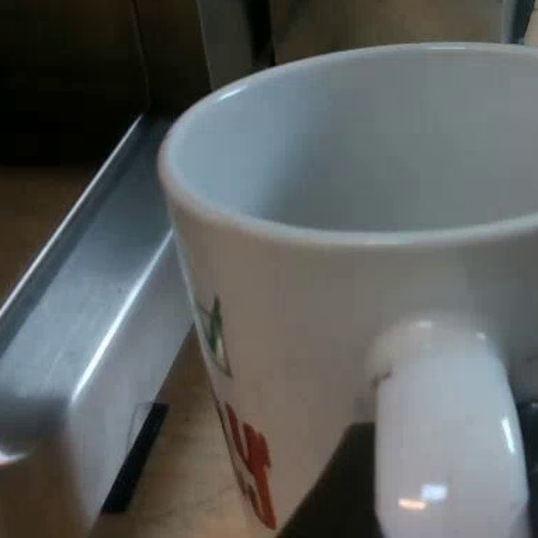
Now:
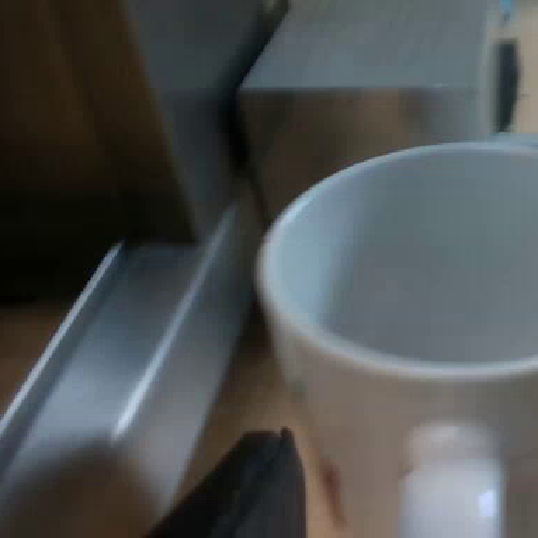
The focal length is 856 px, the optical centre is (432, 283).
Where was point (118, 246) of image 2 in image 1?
[138, 119]
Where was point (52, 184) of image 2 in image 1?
[81, 48]
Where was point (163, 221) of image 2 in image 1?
[184, 95]
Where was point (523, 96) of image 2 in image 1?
[537, 7]
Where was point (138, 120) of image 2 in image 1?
out of view
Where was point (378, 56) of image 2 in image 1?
out of view
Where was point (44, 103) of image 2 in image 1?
out of view
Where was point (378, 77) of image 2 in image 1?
out of view
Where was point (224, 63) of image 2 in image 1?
out of view
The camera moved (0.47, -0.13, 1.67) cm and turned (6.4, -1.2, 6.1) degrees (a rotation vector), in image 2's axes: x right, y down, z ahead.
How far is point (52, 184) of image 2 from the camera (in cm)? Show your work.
Same point in image 1: (81, 48)
Lens distortion: small
Without the rotation = (81, 48) rotated by (-6.4, 1.2, -6.1) degrees = (92, 186)
Disparity in x = 92 - 52 = 40 px
Pixels from centre = 92 - 432 = -340 px
Depth = (focal length * move right - pixels from centre * move ahead) / disparity = (856 * 0.47 - (-340) * 1.67) / 40 = (402.32 - (-567.8)) / 40 = 970.12 / 40 = 24.3 cm
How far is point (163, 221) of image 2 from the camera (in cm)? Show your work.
Same point in image 1: (184, 95)
Lens distortion: small
Without the rotation = (184, 95) rotated by (-6.4, 1.2, -6.1) degrees = (194, 220)
Disparity in x = 194 - 163 = 31 px
Pixels from centre = 194 - 432 = -238 px
Depth = (focal length * move right - pixels from centre * move ahead) / disparity = (856 * 0.47 - (-238) * 1.67) / 31 = (402.32 - (-397.46)) / 31 = 799.78 / 31 = 25.8 cm
